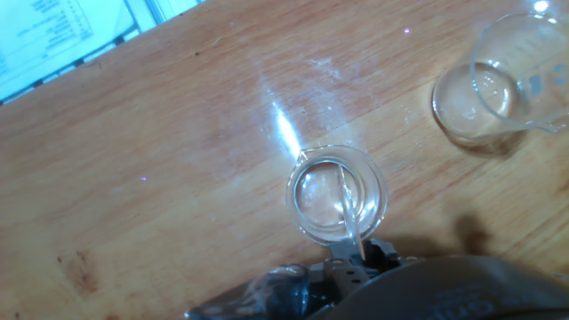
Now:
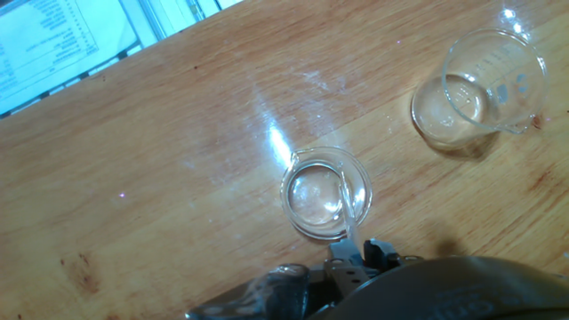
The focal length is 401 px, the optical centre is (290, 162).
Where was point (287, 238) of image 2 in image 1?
[294, 239]
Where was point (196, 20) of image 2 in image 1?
[197, 1]
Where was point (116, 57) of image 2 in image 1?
[113, 42]
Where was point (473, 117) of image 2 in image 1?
[500, 111]
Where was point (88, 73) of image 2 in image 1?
[83, 60]
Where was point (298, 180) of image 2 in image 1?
[306, 177]
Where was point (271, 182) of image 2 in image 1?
[278, 179]
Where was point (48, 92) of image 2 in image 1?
[41, 81]
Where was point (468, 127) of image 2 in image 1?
[494, 122]
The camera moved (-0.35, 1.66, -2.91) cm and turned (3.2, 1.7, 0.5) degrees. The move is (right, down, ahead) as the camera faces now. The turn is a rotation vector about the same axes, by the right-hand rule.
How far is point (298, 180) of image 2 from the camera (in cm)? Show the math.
In image 1: (306, 177)
Lens distortion: small
Corrected for the turn = (306, 177) rotated by (-3.2, -1.7, -0.5) degrees = (294, 199)
Parallax in y = 199 − 180 = 19 px
Pixels from centre = 199 − 162 = 37 px
Depth = (focal length × move down − pixels from centre × move ahead) ÷ parallax = (401 × 1.66 − 37 × (-2.91)) ÷ 19 = (665.66 − (-107.67)) ÷ 19 = 773.33 ÷ 19 = 40.7 cm
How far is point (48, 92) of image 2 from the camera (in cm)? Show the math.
In image 1: (41, 81)
Lens distortion: small
Corrected for the turn = (41, 81) rotated by (-3.2, -1.7, -0.5) degrees = (26, 105)
Parallax in x = 26 − 48 = -22 px
Pixels from centre = 26 − 290 = -264 px
Depth = (focal length × move right − pixels from centre × move ahead) ÷ parallax = (401 × (-0.35) − (-264) × (-2.91)) ÷ (-22) = (-140.35 − 768.24) ÷ (-22) = -908.59 ÷ (-22) = 41.3 cm
